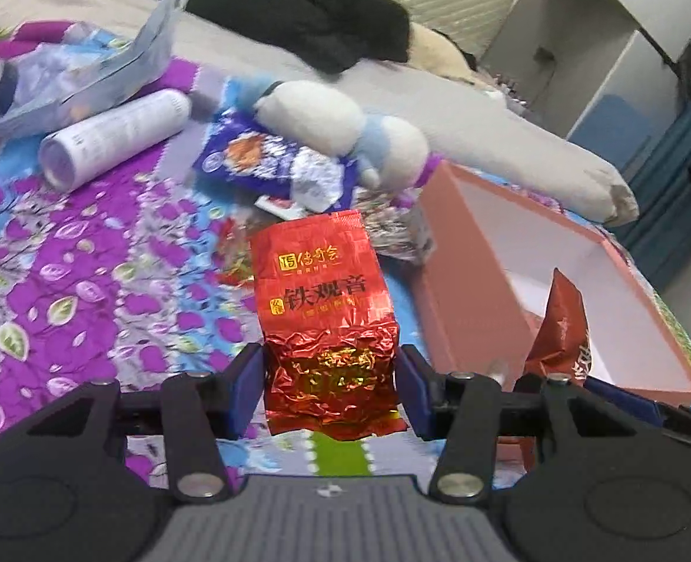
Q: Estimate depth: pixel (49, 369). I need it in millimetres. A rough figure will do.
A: About 234 mm.
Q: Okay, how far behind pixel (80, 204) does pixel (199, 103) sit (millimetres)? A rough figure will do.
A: About 166 mm.
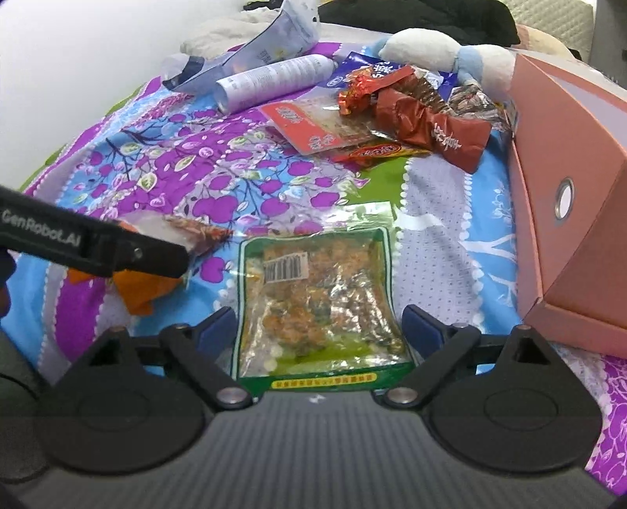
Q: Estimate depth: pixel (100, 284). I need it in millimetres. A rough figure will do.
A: About 176 mm.
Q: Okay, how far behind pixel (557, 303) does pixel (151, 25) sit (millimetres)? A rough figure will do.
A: About 753 mm.
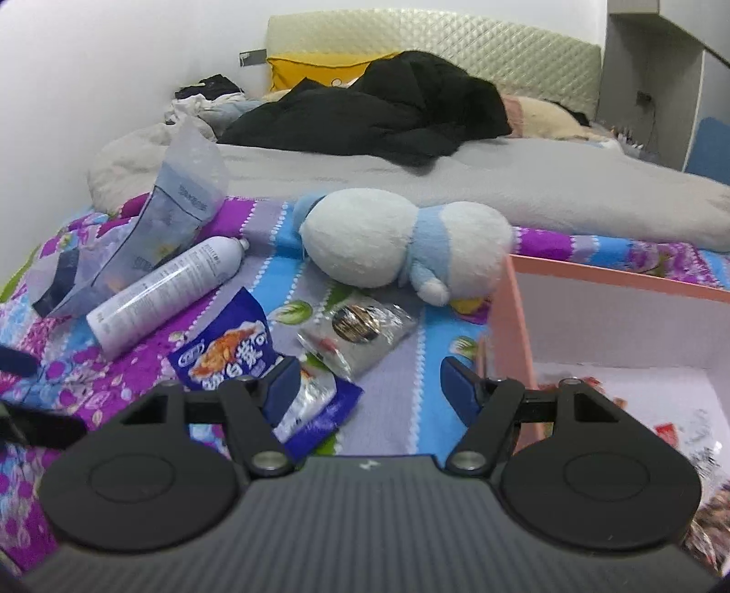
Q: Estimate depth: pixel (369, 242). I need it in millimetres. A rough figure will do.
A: About 319 mm.
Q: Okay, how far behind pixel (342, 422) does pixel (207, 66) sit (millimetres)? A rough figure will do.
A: About 1279 mm.
